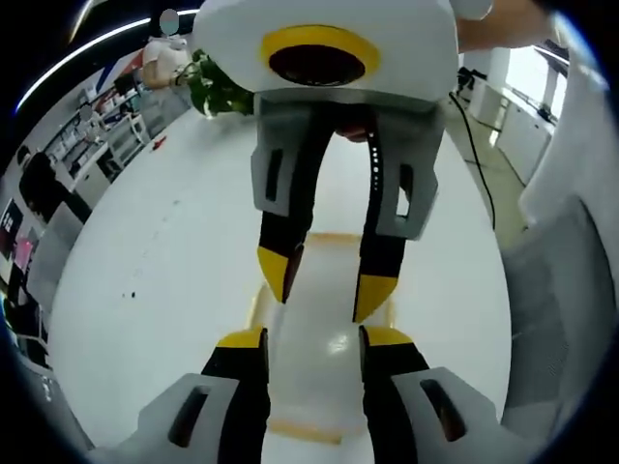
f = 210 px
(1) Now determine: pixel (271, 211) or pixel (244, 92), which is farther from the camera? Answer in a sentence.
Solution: Depth comparison of pixel (271, 211) and pixel (244, 92): the farther is pixel (244, 92).
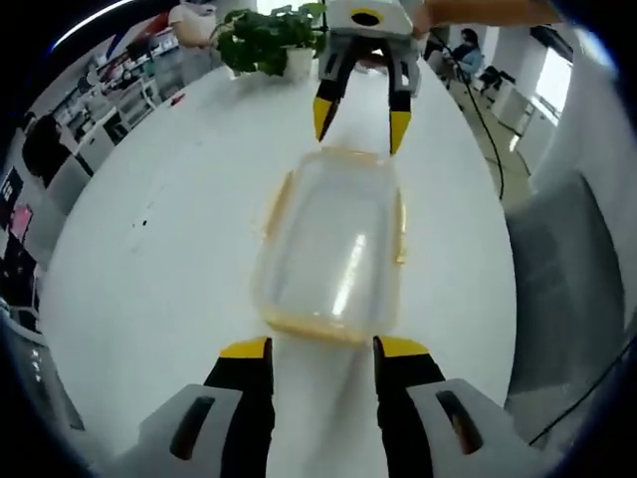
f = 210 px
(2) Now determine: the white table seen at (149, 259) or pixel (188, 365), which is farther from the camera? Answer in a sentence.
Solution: Depth comparison of the white table seen at (149, 259) and pixel (188, 365): the farther is the white table seen at (149, 259).
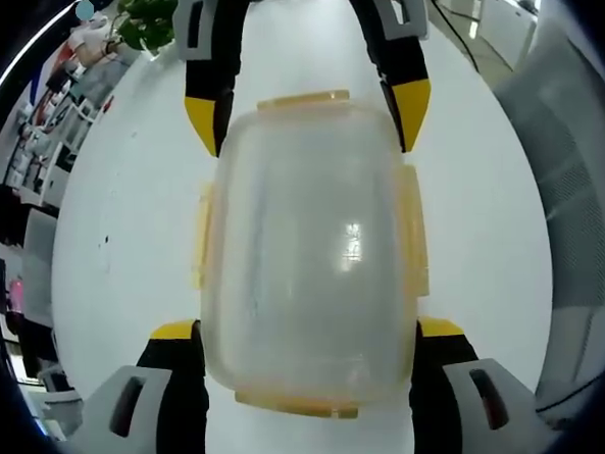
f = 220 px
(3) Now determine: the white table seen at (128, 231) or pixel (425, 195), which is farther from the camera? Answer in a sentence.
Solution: Depth comparison of the white table seen at (128, 231) and pixel (425, 195): the farther is the white table seen at (128, 231).
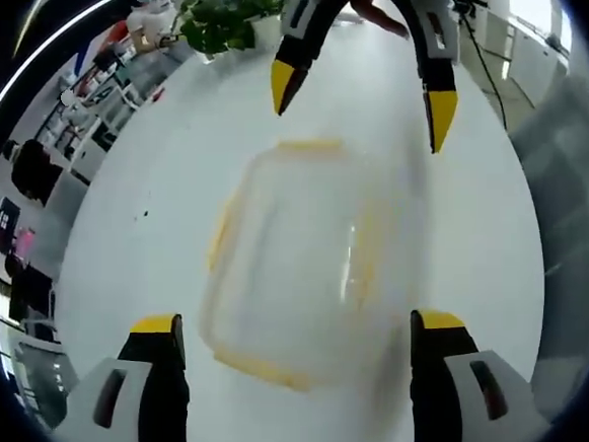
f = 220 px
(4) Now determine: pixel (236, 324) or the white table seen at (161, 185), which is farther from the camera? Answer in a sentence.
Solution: Depth comparison of pixel (236, 324) and the white table seen at (161, 185): the farther is the white table seen at (161, 185).
